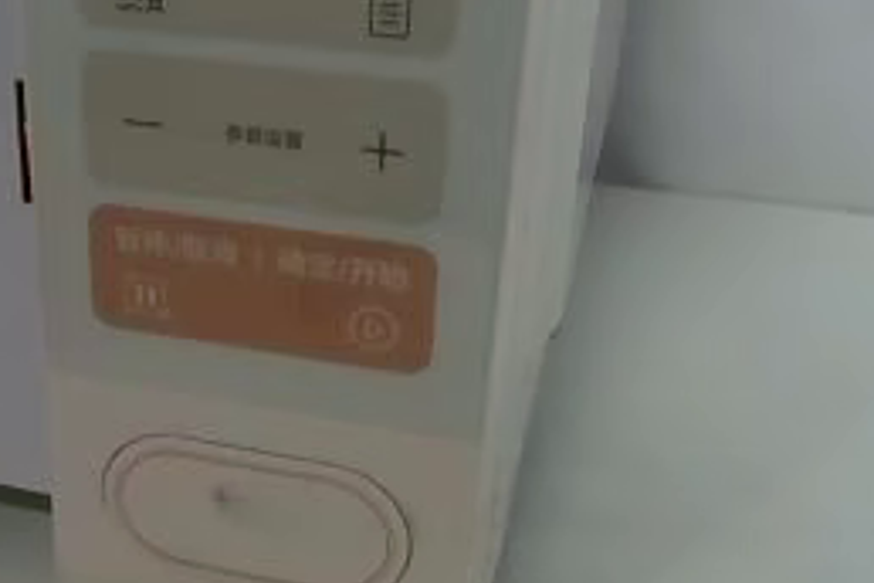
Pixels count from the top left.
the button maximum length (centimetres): 5.7
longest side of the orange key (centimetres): 5.9
